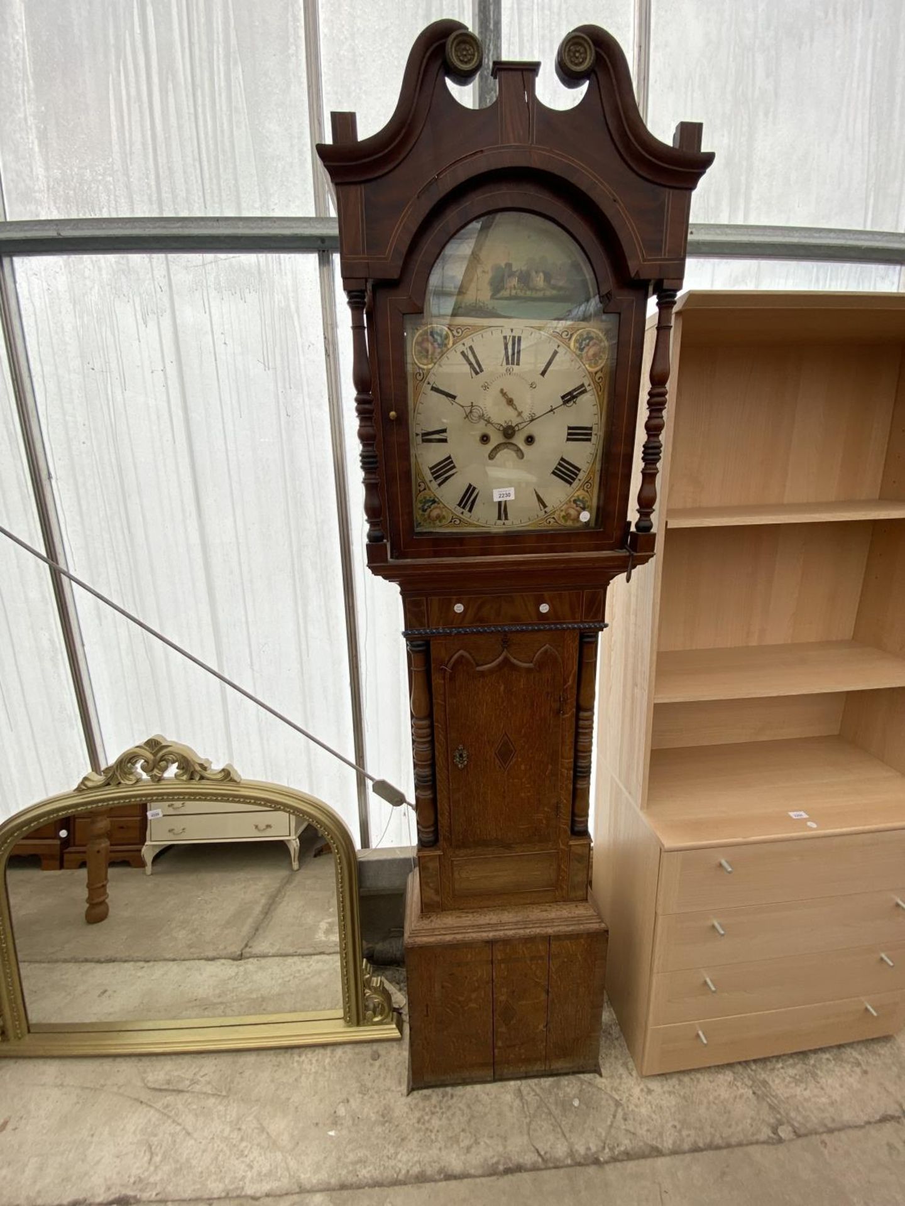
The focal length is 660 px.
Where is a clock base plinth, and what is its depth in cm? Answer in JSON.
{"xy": [502, 992], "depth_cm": 160.2}
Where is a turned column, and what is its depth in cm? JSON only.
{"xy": [366, 418], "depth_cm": 119.7}
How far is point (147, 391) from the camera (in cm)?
176.8
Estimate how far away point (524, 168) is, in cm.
115.8
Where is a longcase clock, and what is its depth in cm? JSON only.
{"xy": [506, 505], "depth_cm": 132.9}
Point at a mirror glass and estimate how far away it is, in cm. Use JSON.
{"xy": [178, 917], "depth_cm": 191.7}
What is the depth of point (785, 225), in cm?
181.8
